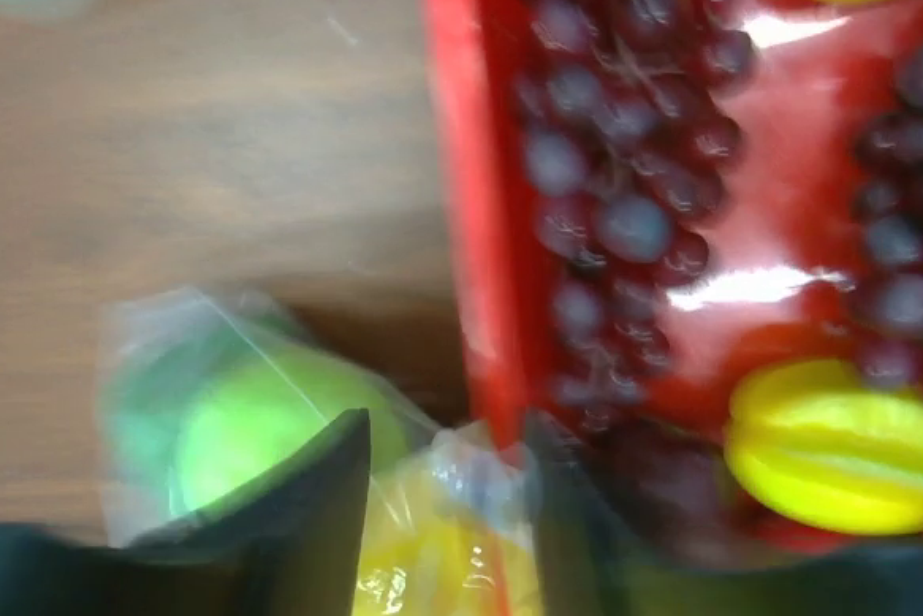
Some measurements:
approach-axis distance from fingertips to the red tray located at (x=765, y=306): 8.9 cm
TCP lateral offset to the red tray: 12.8 cm to the right
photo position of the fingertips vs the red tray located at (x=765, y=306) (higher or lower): lower
